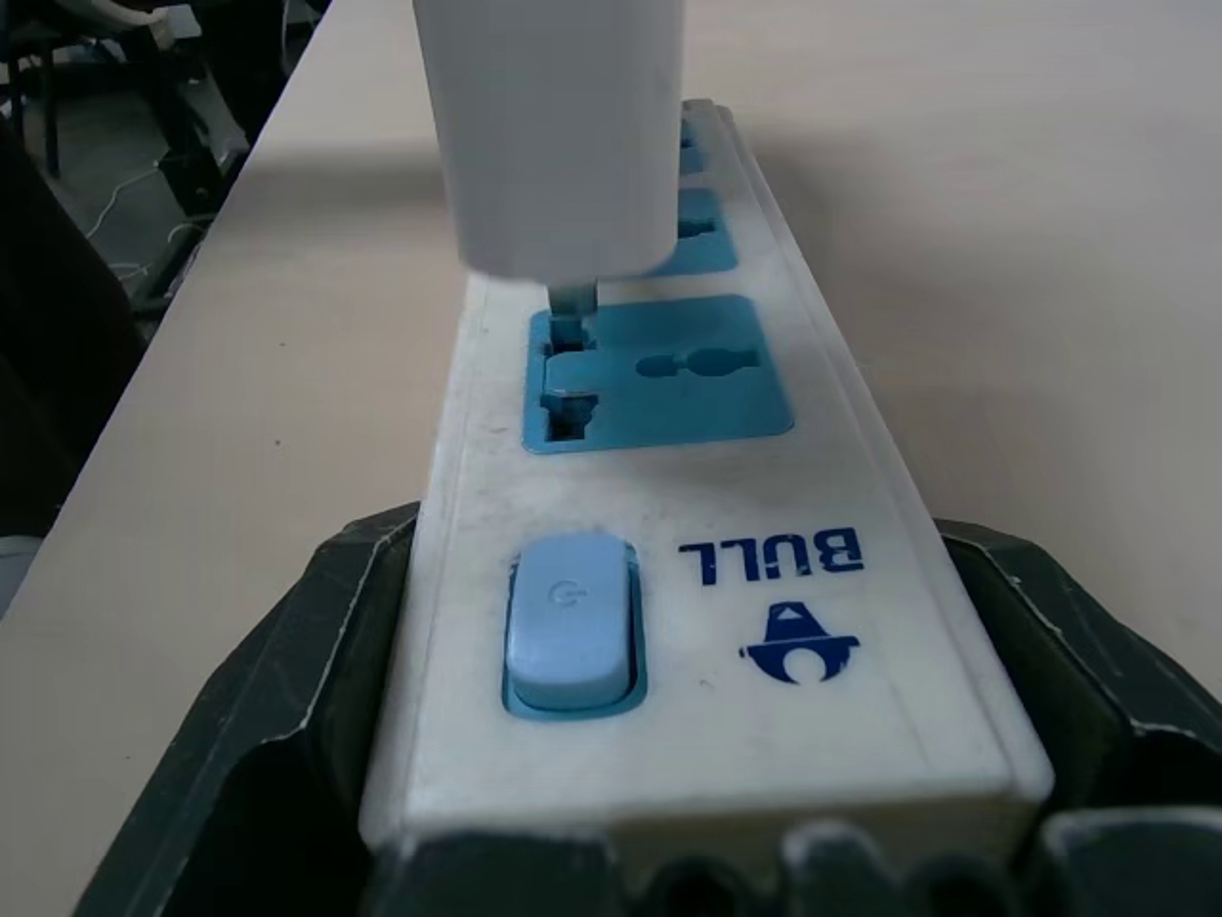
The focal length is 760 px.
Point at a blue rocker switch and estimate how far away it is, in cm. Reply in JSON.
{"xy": [571, 621], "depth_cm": 6.6}
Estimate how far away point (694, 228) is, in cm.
12.6
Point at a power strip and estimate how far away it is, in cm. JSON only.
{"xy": [671, 480], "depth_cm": 8.0}
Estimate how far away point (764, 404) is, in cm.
8.8
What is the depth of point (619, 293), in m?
0.108
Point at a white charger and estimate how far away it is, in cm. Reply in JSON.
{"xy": [556, 125], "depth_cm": 6.5}
